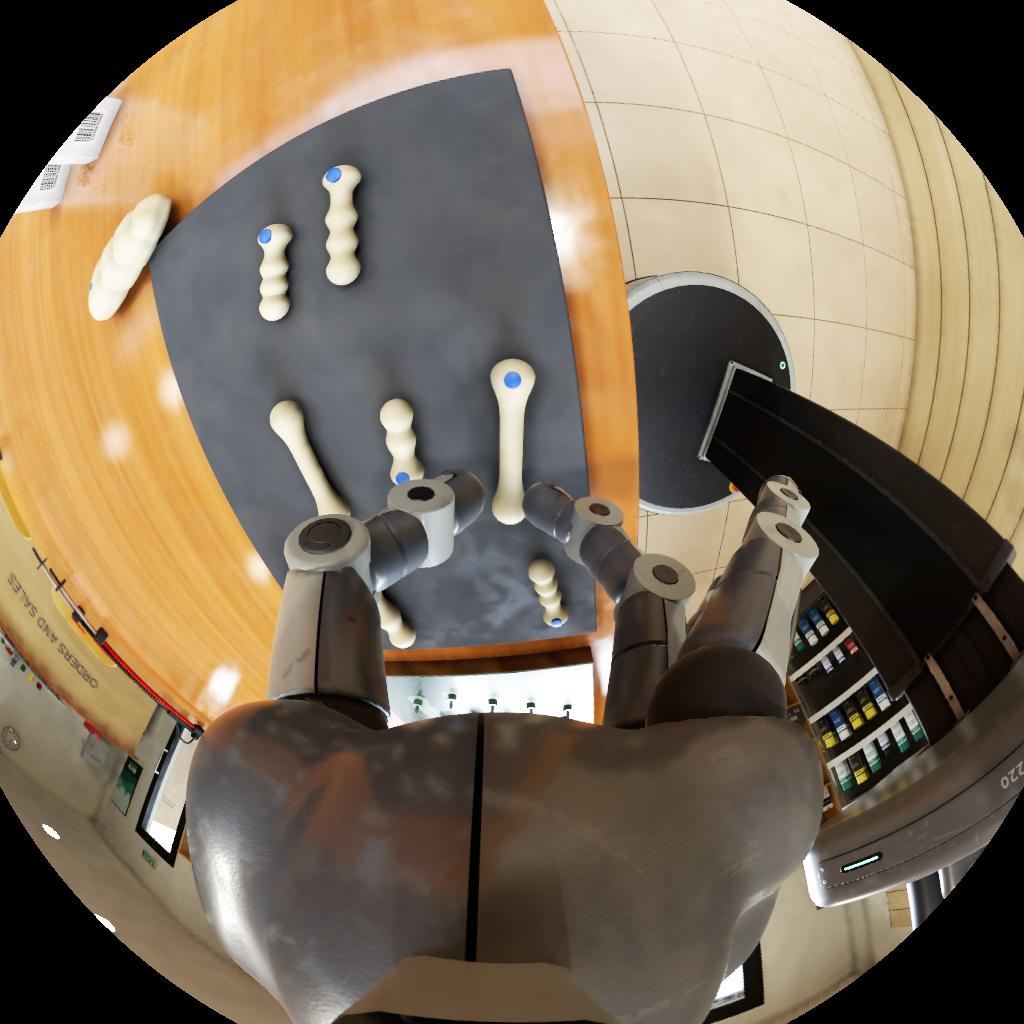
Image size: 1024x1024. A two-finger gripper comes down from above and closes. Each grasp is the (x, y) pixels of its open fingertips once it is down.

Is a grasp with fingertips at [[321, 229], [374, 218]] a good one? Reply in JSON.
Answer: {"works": true}

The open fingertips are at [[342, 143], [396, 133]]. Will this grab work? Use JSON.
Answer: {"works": false, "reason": "misses"}

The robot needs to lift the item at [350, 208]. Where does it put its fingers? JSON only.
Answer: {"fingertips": [[316, 234], [380, 218]]}

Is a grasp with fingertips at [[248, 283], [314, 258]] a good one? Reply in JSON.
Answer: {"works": true}

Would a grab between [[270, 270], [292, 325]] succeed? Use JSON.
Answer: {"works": false, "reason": "finger_hits_object"}

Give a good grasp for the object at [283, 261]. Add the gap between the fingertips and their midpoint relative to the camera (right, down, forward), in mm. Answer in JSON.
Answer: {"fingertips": [[257, 277], [305, 266]], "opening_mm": 35, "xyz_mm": [-126, -130, 128]}

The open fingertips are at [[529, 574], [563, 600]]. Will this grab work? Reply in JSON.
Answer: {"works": false, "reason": "too_narrow"}

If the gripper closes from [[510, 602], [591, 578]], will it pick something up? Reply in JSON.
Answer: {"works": true}

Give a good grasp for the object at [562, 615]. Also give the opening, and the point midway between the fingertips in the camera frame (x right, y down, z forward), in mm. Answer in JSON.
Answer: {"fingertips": [[521, 593], [573, 582]], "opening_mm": 38, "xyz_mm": [25, 54, 246]}

